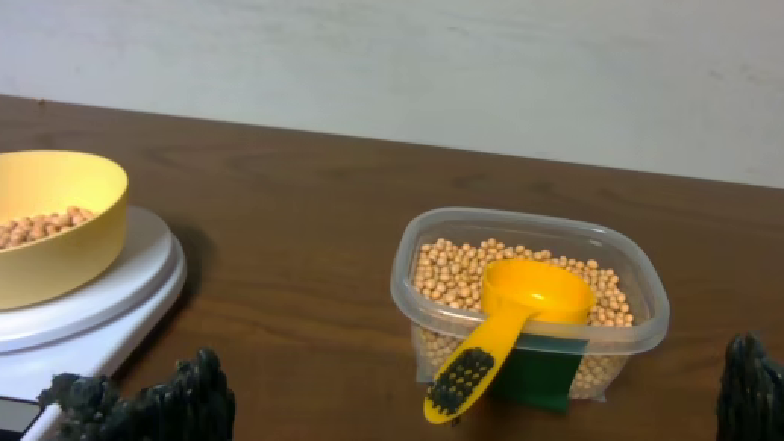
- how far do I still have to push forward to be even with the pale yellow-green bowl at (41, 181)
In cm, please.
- The pale yellow-green bowl at (41, 181) is 23.2 centimeters ahead.
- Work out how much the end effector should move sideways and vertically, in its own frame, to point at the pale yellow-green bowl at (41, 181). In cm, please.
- The in-plane displacement from the gripper axis to the pale yellow-green bowl at (41, 181) amounts to 28.1 centimeters to the left and 3.6 centimeters down.
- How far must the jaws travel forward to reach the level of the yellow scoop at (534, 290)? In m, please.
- That'd be 0.198 meters.
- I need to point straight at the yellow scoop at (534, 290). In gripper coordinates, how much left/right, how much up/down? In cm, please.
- To center the yellow scoop at (534, 290) on the tool axis, the gripper moves 4.4 centimeters to the right and 9.8 centimeters down.
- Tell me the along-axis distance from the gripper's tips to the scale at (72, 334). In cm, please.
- About 14.9 centimeters.
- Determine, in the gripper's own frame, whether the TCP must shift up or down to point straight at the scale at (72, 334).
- For pointing at the scale at (72, 334), the required vertical shift in the gripper's own frame is down.
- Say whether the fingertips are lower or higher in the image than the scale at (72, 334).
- The fingertips are lower in the image.
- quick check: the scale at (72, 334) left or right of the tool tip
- From what I can see, left.
